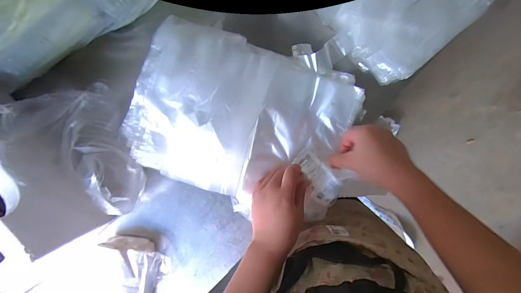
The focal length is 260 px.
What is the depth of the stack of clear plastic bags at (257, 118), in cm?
40.6
